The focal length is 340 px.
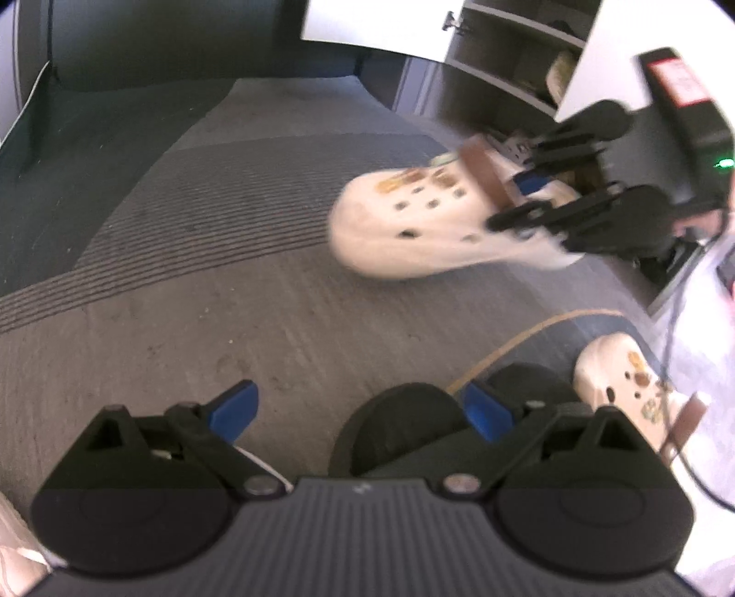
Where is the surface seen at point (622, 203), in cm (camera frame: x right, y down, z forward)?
(18.0, -7.2, 18.2)

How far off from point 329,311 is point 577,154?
0.853 feet

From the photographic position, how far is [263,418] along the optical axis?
239mm

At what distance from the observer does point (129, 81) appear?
53.5cm

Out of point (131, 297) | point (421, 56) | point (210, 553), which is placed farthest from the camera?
point (421, 56)

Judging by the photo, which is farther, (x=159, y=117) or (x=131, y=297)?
(x=159, y=117)

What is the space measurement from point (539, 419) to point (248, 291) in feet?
0.92

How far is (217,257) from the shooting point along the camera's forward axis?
0.33 metres

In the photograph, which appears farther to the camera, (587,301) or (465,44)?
(465,44)

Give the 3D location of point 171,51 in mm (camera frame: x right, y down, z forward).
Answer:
(-465, -606, 542)

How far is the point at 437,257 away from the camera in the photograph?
29.9 centimetres

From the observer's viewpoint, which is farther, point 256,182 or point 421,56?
point 421,56

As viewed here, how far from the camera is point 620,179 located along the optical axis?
185 millimetres

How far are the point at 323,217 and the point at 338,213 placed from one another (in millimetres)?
109

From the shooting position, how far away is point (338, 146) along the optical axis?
21.89 inches

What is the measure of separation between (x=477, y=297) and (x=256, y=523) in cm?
36.3

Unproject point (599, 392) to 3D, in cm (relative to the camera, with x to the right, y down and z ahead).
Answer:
(23.2, 8.6, 27.4)

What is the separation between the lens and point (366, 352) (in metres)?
0.30

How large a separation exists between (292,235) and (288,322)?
121mm

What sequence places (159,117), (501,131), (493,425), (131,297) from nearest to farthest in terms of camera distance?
1. (493,425)
2. (131,297)
3. (159,117)
4. (501,131)

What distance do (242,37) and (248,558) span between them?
3.119ft

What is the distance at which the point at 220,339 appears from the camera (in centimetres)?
27.0

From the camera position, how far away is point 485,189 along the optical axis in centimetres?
26.3
